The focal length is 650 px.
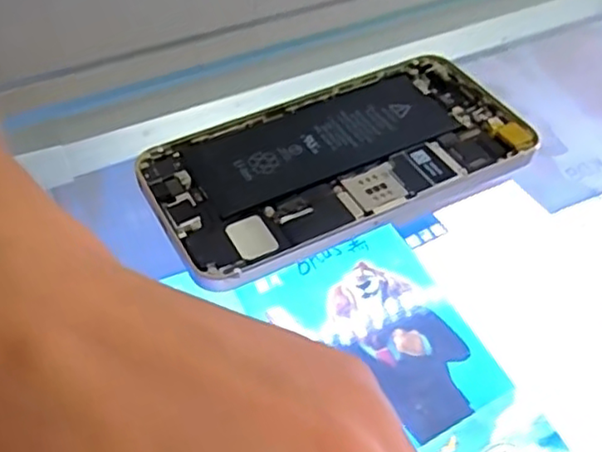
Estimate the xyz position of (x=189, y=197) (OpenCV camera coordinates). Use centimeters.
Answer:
(-3.4, -0.9, 19.6)

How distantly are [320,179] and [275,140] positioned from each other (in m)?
0.022

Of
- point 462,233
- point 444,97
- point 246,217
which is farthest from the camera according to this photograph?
point 462,233

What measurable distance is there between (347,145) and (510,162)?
51 mm

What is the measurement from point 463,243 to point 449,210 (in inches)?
0.83

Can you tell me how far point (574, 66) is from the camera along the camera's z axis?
60.3cm

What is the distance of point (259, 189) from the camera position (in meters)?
0.201

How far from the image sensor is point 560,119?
537 mm

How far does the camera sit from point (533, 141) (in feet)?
0.724

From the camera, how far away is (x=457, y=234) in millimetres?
398

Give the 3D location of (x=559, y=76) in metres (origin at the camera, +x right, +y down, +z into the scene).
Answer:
(0.219, -0.129, 0.581)

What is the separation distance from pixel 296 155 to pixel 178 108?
0.178ft

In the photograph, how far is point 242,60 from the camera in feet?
0.834

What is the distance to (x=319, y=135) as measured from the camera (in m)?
0.218

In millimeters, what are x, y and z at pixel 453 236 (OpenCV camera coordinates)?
(89, 6, 396)

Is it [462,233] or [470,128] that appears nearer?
[470,128]

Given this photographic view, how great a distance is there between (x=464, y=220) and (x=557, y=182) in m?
0.136

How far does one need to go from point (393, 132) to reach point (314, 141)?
0.087ft

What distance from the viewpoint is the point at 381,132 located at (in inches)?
8.68

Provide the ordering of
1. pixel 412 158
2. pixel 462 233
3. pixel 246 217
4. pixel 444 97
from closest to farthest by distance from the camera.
pixel 246 217
pixel 412 158
pixel 444 97
pixel 462 233

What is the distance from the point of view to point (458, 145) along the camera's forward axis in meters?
0.221

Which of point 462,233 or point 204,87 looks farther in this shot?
point 462,233

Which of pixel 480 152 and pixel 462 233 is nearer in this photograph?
pixel 480 152
